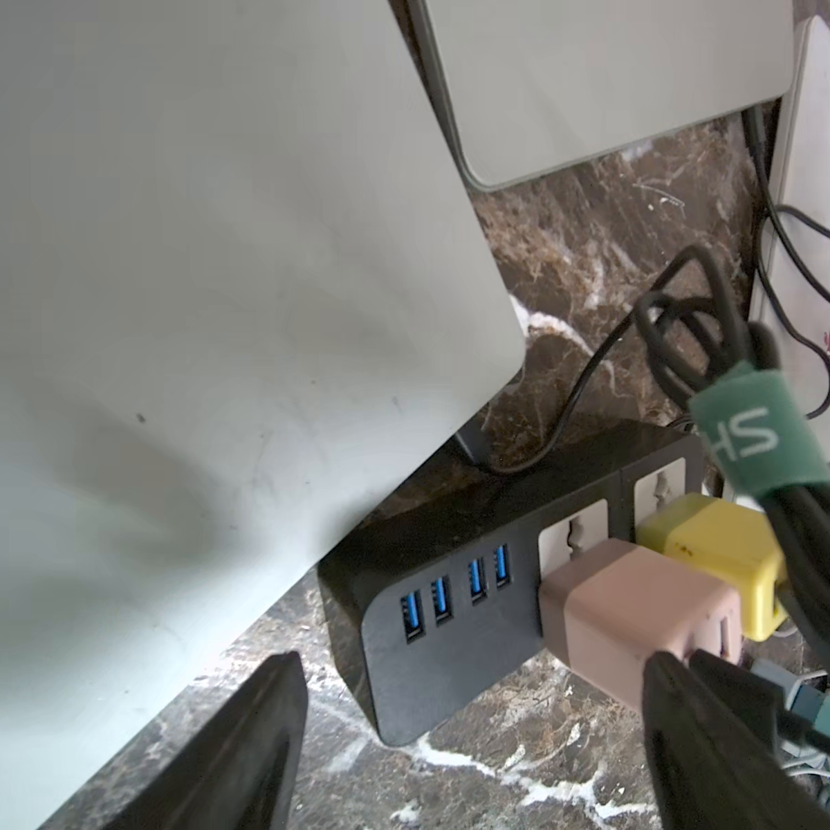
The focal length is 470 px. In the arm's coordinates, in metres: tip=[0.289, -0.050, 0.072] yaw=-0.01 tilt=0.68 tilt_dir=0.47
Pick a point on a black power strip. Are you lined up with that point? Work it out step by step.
Black power strip: pixel (440, 648)
Spot straight below the gripper: (395, 603)
Error right in the picture ≈ 0.013 m
Error up in the picture ≈ -0.018 m
Picture right, in the arm's axes = (cos(yaw), sin(yaw)) = (cos(-0.01), sin(-0.01)) = (1.000, -0.010)
Picture up, in the arm's axes = (-sin(yaw), cos(yaw)) = (0.010, 1.000)
Move = error right · picture right + error up · picture up = 0.013 · (1.000, -0.010) + (-0.018) · (0.010, 1.000) = (0.013, -0.018) m
Goal = tip + move = (0.289, -0.050) + (0.013, -0.018) = (0.302, -0.068) m
Distance to move = √(0.013² + (-0.018)²) = 0.022 m
Lined up (within 0.02 m)? 0.022 ≥ 0.02, so no
